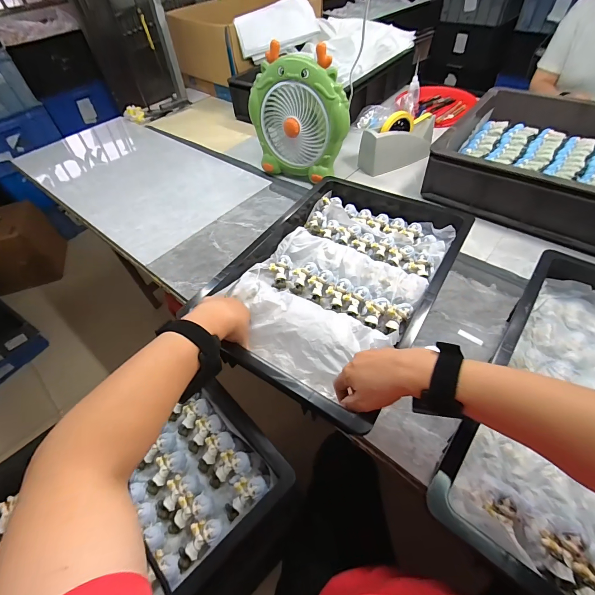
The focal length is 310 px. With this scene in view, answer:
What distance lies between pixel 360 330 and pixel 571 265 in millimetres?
309

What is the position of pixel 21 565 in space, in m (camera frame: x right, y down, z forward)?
(-0.152, 0.147, 0.173)

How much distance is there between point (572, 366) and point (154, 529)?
0.579 m

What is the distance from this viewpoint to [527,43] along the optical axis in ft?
4.211

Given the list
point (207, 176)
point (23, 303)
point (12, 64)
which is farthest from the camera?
point (23, 303)

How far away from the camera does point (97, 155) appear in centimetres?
199.8

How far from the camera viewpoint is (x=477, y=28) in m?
1.408

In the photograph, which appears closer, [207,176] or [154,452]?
[154,452]

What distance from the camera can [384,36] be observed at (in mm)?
951

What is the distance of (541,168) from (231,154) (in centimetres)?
72.2

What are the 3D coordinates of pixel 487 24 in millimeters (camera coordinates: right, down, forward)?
(832, -1193, 1374)

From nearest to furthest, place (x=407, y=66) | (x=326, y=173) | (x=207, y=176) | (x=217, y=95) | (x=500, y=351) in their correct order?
(x=500, y=351)
(x=326, y=173)
(x=207, y=176)
(x=407, y=66)
(x=217, y=95)

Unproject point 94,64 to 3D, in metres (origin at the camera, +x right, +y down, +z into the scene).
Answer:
(-0.930, -1.069, 1.444)

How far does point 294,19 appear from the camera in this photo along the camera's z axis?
97.2 centimetres

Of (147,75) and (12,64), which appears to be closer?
(12,64)

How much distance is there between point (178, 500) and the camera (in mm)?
417

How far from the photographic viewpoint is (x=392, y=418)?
16.71 inches

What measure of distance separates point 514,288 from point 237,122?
0.884 m

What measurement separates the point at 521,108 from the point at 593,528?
30.78 inches

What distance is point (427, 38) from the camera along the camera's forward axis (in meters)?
1.223

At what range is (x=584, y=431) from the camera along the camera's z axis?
8.35 inches

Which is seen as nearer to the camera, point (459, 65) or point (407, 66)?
point (407, 66)

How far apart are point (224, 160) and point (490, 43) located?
1399mm
